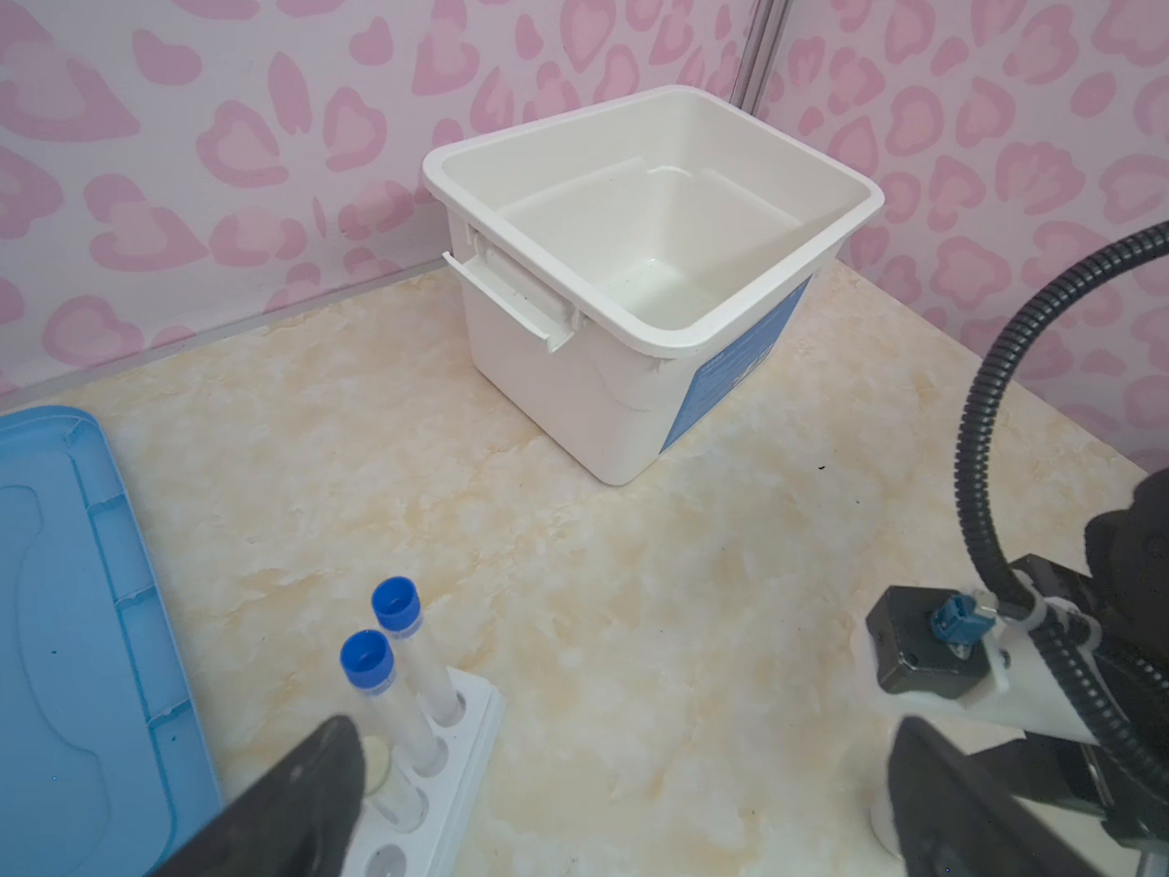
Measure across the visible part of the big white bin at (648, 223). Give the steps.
Real span ≈ 34.1 cm
Edges: (487, 376), (731, 107)
Span in pixels = √((731 − 487)² + (376 − 107)²) = 363 px
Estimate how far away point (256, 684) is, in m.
0.319
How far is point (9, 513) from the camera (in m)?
0.348
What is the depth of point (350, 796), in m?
0.091
